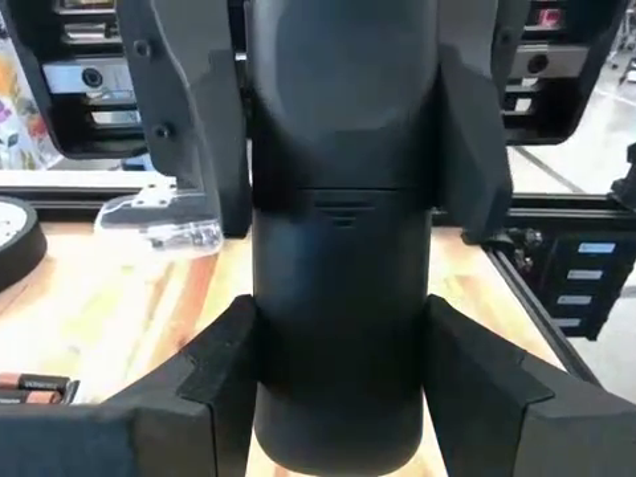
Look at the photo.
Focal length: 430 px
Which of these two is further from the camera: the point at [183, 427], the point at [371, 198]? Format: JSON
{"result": "point at [371, 198]"}
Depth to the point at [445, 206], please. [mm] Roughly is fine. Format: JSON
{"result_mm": 90}
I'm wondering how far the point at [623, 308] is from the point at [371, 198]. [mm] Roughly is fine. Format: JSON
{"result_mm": 1802}
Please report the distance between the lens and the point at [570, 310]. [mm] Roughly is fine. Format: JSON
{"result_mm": 621}
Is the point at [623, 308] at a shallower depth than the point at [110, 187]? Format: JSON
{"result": false}
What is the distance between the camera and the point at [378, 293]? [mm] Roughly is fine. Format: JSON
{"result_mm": 91}
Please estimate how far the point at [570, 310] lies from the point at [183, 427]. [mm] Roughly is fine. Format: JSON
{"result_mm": 686}
